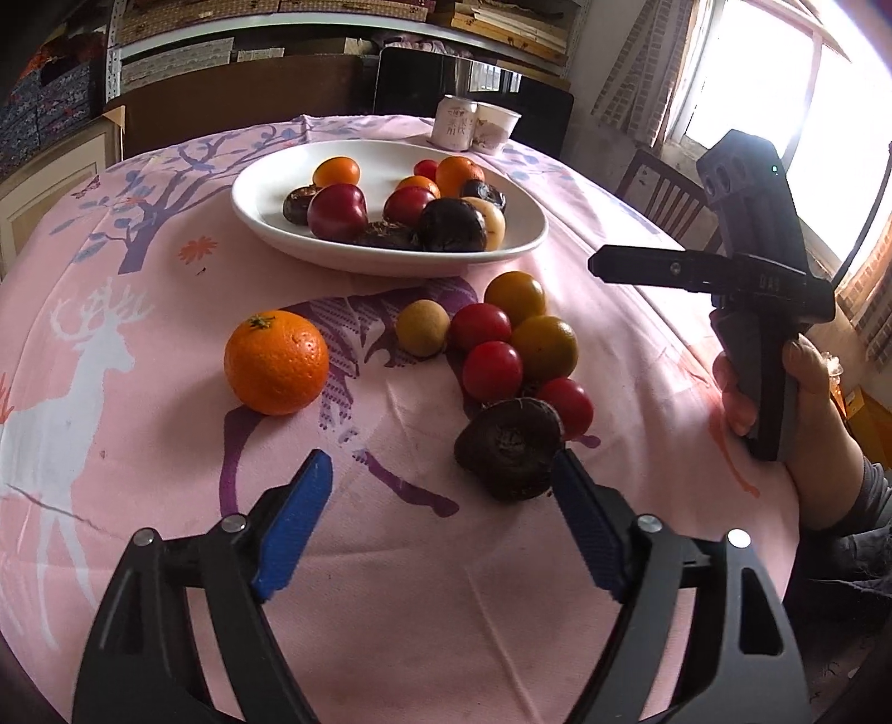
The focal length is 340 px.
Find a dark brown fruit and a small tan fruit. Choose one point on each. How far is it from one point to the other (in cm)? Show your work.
Dark brown fruit: at (510, 449), depth ≈ 12.7 cm
Small tan fruit: at (422, 327), depth ≈ 16.5 cm
Offset across the image ≈ 6.2 cm
Depth offset = 16.5 - 12.7 = 3.8 cm
Distance = √(offset across the image² + depth offset²) = √(6.2² + 3.8²) = 7.3 cm
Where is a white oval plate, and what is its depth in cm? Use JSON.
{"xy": [268, 209], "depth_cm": 22.0}
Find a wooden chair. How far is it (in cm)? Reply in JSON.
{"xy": [664, 195], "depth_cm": 74.8}
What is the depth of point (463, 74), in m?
2.000
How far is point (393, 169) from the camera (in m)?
0.321
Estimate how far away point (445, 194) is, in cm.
28.8
